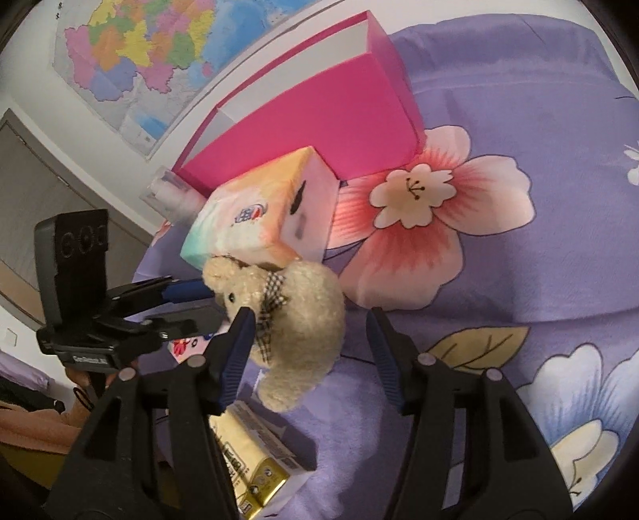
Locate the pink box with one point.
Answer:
[320,116]

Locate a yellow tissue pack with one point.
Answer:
(256, 468)

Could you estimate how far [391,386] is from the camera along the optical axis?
0.075 metres

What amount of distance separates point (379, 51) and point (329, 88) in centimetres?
4.8

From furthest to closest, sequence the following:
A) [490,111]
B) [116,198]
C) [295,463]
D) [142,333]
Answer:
[116,198]
[490,111]
[142,333]
[295,463]

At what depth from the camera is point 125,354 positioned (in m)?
0.100

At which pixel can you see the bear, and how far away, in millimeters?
[304,320], 111 millimeters

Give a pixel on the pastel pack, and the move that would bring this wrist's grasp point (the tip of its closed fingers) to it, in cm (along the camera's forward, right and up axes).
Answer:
(256, 216), offset (2.1, -3.5, 5.8)

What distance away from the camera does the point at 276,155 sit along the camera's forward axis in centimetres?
19.1

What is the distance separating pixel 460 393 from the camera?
2.34 inches

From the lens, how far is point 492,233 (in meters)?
0.109

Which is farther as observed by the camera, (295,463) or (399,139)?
(399,139)

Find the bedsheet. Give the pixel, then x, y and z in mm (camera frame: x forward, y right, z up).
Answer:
[499,280], at (95, 94, -15)

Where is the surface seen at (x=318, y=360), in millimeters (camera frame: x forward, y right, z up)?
(108, 4, -51)

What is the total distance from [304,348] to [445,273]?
82mm

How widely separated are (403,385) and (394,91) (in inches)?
5.96

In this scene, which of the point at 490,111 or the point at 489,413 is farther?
the point at 490,111

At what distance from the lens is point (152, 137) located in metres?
0.576

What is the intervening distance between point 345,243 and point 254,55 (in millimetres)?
378

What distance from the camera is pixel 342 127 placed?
0.506 feet

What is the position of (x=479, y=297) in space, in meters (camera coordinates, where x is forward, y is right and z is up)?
(0.098, 0.083, -0.022)

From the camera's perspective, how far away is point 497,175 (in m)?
0.118
